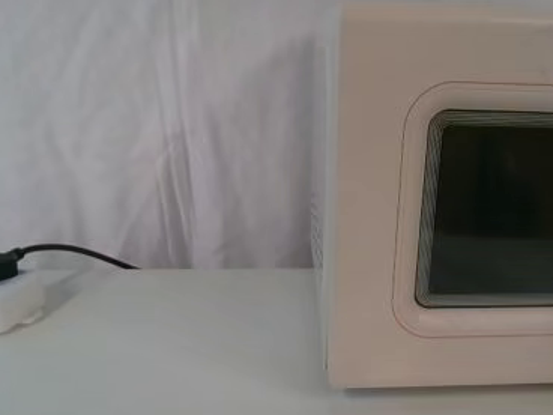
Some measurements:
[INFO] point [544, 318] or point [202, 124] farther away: point [202, 124]
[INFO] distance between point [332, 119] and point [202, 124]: 343 millimeters
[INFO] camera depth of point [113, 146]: 669 millimeters
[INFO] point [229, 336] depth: 490 millimeters
